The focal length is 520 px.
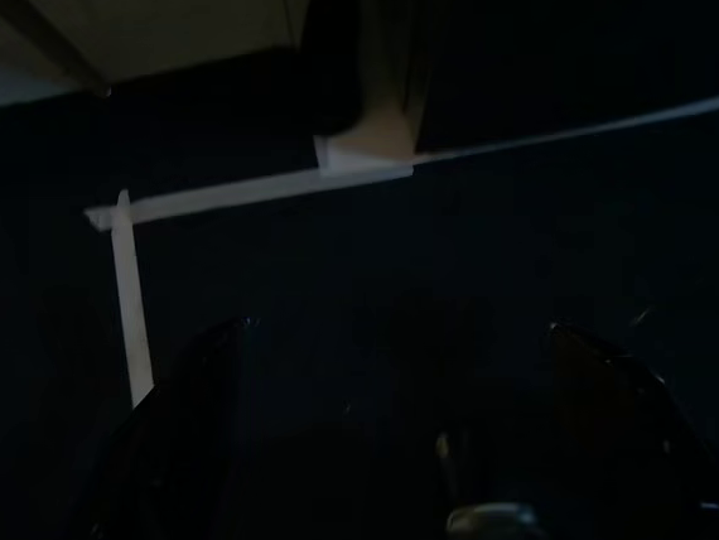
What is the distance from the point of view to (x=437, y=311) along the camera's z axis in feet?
2.34

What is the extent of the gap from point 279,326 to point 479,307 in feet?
0.92

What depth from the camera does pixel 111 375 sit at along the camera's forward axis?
28.42 inches

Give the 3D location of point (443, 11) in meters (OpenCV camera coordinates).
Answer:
(0.065, -0.199, 0.397)

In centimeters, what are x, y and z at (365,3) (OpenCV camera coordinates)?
(0.9, -40.1, 77.3)

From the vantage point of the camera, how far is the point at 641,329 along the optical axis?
0.71m

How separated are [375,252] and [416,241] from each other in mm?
61

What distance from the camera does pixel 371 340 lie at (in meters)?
0.71

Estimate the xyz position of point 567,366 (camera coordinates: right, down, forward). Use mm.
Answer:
(41, 19, 103)

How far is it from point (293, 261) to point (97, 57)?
17.58 inches

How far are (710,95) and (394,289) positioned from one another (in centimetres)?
52.9

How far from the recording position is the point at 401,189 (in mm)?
736

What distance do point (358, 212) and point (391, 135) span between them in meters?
0.12

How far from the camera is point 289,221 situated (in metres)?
0.73

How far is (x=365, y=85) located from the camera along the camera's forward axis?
758mm

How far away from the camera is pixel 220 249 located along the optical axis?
734 mm

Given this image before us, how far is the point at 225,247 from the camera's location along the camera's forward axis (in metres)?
0.73

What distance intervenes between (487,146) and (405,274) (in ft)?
0.72
